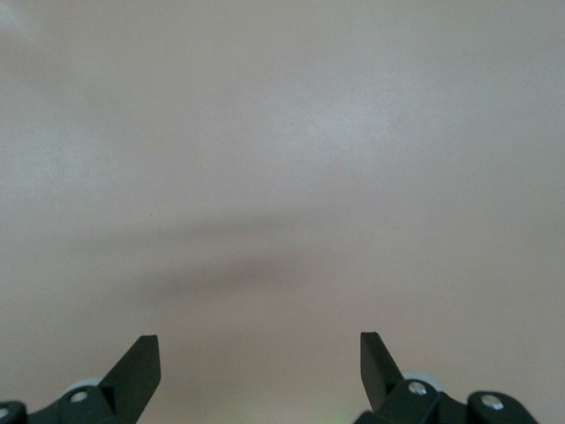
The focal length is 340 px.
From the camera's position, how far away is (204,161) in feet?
2.033

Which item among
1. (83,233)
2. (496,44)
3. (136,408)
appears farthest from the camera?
(83,233)

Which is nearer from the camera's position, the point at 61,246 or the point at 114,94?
the point at 114,94

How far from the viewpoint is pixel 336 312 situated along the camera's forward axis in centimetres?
65.5

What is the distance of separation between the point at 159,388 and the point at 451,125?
0.752 meters

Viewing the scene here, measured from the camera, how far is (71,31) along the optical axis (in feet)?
1.941

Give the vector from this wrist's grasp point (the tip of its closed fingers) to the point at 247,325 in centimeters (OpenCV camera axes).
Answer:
(-6.1, 15.8, 49.9)

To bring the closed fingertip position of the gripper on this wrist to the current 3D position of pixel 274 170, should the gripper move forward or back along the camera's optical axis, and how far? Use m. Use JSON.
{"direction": "forward", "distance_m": 0.455}

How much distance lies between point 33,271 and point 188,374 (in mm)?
360

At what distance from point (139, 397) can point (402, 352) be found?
0.636 m

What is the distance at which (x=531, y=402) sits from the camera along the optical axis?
26.55 inches

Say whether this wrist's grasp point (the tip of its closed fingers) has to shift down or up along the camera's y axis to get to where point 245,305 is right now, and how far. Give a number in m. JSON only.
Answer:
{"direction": "down", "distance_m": 0.117}

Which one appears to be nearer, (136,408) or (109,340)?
(136,408)

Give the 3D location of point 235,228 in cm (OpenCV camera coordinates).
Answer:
(-9.2, 2.8, 63.5)

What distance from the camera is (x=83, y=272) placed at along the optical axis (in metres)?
0.654

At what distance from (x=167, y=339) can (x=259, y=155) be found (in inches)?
15.90

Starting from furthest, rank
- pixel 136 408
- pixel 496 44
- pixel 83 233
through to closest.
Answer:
pixel 83 233 > pixel 496 44 > pixel 136 408

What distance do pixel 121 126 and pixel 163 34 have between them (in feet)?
0.582

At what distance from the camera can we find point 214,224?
0.636 metres

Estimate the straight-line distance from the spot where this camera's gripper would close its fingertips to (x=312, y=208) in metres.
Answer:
0.472

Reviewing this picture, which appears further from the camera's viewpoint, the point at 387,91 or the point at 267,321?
the point at 267,321

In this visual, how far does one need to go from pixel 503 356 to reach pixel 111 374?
76.5cm

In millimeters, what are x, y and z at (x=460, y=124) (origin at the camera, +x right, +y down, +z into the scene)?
(312, -157, 602)

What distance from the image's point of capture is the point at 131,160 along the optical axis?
0.622 metres

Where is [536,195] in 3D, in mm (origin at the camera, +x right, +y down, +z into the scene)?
(458, -32, 616)

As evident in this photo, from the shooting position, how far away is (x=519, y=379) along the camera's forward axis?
668mm

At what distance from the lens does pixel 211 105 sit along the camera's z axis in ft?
1.987
